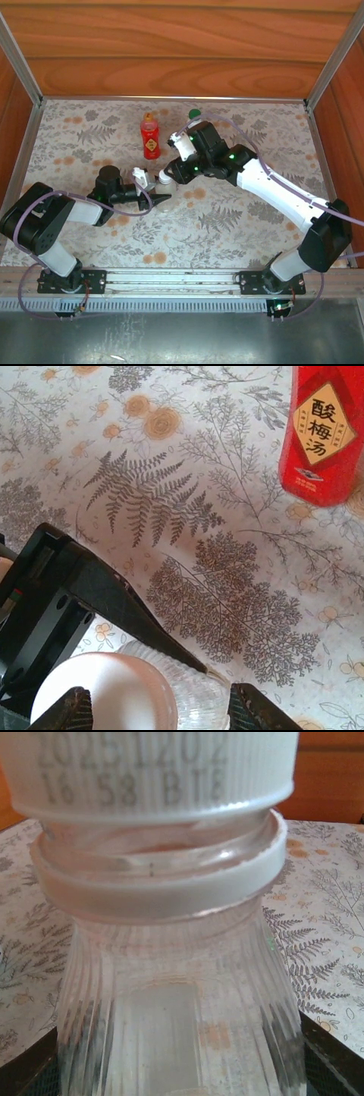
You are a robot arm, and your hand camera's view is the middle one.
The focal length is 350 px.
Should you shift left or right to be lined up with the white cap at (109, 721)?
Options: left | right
left
